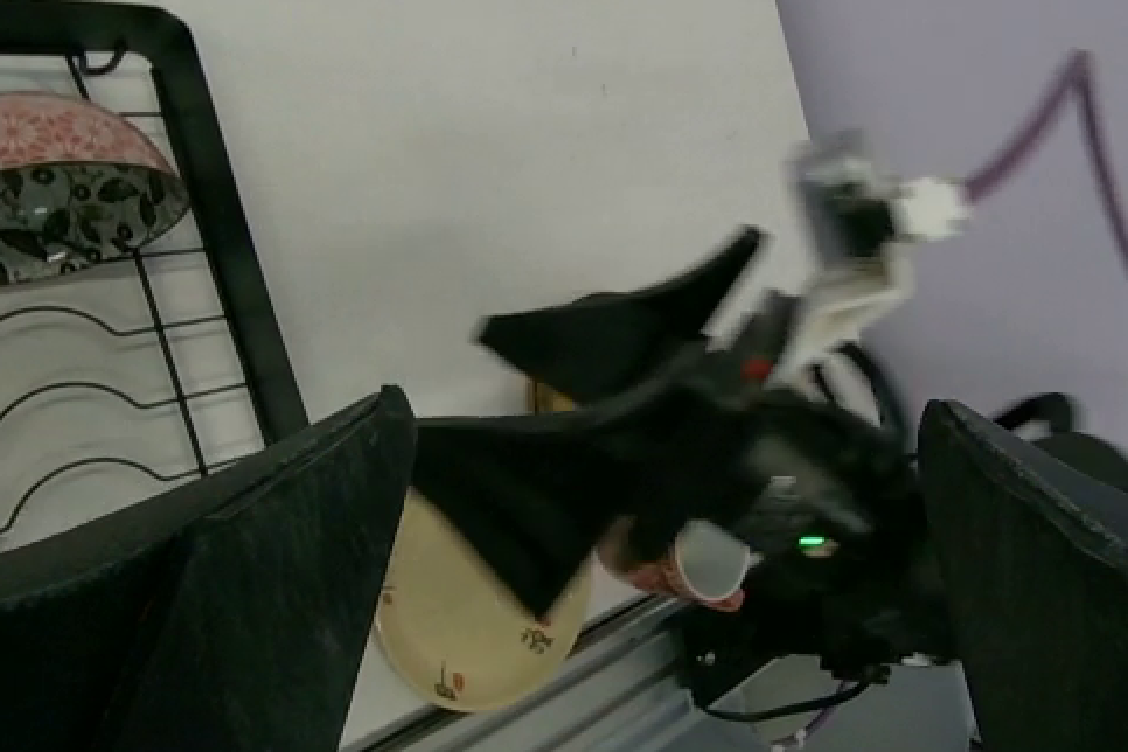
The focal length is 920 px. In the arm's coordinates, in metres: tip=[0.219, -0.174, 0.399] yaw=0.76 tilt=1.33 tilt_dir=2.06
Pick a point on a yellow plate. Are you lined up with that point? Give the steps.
Yellow plate: at (456, 636)
Where the gripper would land if lowered vertically: (49, 529)
Error right in the image ≈ 0.212 m
Error up in the image ≈ -0.046 m
Image right, in the arm's axes = (cos(yaw), sin(yaw)) = (cos(0.76), sin(0.76)) = (0.725, 0.689)
Image up, in the arm's axes = (-sin(yaw), cos(yaw)) = (-0.689, 0.725)
Move = error right · image right + error up · image up = 0.212 · (0.725, 0.689) + (-0.046) · (-0.689, 0.725) = (0.185, 0.113) m
New position = tip + move = (0.219, -0.174) + (0.185, 0.113) = (0.404, -0.061) m
Distance to move = √(0.185² + 0.113²) = 0.217 m
Lined up (within 0.02 m)? 0.217 ≥ 0.02, so no
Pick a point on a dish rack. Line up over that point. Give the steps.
Dish rack: at (113, 381)
Where the gripper would land if lowered vertically: (49, 529)
Error right in the image ≈ 0.011 m
Error up in the image ≈ 0.070 m
Image right, in the arm's axes = (cos(yaw), sin(yaw)) = (cos(0.76), sin(0.76)) = (0.725, 0.689)
Image up, in the arm's axes = (-sin(yaw), cos(yaw)) = (-0.689, 0.725)
Move = error right · image right + error up · image up = 0.011 · (0.725, 0.689) + 0.070 · (-0.689, 0.725) = (-0.040, 0.058) m
New position = tip + move = (0.219, -0.174) + (-0.040, 0.058) = (0.179, -0.116) m
Distance to move = √((-0.040)² + 0.058²) = 0.070 m
Lined up already (within 0.02 m)? 0.070 ≥ 0.02, so no
